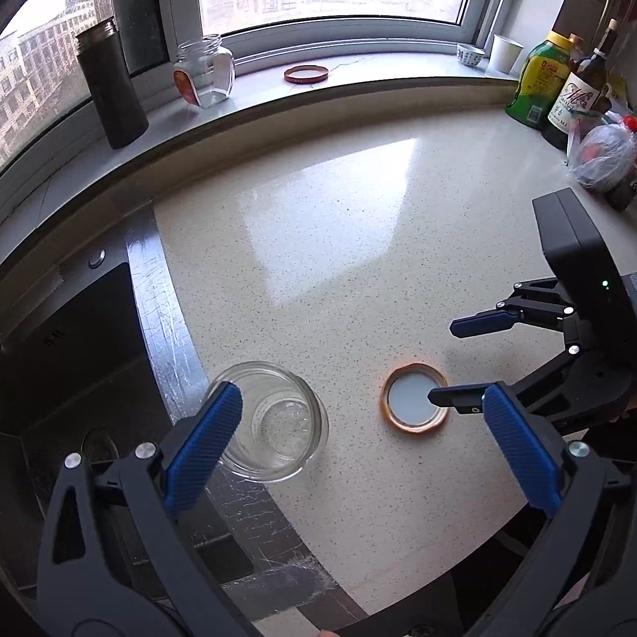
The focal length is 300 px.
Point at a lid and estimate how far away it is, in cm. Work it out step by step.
Position in the image: (414, 398)
Edges: (410, 363), (416, 434)
Apparent size = √((416 - 410)² + (434 - 363)²) = 71 px
Physical size ≈ 5.6 cm
Distance = focal length · physical size / apparent size = 300 · 5.6 / 71 = 23.7 cm
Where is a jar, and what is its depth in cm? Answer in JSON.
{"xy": [268, 421], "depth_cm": 20.6}
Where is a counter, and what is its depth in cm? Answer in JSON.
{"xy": [341, 255], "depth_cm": 27.2}
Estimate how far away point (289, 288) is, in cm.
25.2
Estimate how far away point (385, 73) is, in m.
0.330
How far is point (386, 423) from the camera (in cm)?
21.8
